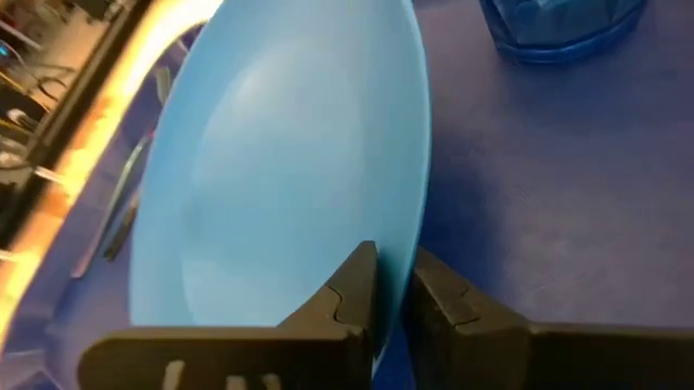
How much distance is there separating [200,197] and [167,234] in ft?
0.100

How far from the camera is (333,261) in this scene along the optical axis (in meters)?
0.126

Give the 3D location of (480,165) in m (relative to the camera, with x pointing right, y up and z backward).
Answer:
(0.063, 0.016, -0.171)

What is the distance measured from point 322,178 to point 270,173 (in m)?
0.036

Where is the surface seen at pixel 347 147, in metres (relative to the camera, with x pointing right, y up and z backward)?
(-0.001, 0.019, -0.134)

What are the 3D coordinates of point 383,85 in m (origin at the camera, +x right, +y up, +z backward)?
(0.011, 0.037, -0.116)

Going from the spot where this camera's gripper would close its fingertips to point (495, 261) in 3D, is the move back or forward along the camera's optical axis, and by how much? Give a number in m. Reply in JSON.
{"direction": "forward", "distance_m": 0.038}

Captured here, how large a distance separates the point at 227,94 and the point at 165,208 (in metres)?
0.078

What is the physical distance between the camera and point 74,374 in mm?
277

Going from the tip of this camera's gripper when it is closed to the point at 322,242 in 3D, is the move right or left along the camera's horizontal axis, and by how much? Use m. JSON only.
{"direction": "left", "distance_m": 0.021}

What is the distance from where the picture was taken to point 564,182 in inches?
5.77

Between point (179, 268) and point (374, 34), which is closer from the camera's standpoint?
point (374, 34)

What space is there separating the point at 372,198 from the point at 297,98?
0.234ft

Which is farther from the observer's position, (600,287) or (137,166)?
(137,166)

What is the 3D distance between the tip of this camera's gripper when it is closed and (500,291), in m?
0.062

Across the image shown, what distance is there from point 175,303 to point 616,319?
0.193 meters

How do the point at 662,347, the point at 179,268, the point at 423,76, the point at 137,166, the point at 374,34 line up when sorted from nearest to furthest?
the point at 662,347 → the point at 423,76 → the point at 374,34 → the point at 179,268 → the point at 137,166

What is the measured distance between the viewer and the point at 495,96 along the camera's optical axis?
0.603ft

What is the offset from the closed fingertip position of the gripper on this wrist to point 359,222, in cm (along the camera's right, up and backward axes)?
(-0.8, 1.0, -1.1)

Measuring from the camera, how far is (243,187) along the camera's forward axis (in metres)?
0.178

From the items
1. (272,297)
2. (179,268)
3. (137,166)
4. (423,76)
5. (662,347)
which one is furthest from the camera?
(137,166)

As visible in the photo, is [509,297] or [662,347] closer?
[662,347]

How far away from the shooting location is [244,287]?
6.26 inches

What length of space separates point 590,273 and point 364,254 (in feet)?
0.302

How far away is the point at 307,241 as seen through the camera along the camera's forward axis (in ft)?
0.459

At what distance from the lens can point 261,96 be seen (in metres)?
0.180

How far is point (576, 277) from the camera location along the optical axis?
0.424 feet
